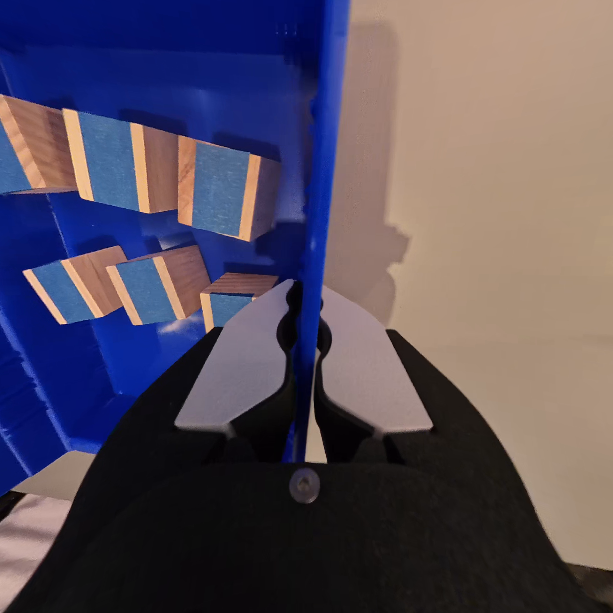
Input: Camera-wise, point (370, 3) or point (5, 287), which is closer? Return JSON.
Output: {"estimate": "point (370, 3)"}
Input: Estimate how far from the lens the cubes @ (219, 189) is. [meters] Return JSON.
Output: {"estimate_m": 0.123}
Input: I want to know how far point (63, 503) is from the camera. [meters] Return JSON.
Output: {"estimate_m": 0.389}
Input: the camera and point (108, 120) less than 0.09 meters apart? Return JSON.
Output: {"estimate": false}
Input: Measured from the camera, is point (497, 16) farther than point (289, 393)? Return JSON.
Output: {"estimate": true}
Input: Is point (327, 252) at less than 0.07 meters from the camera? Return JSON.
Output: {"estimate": false}
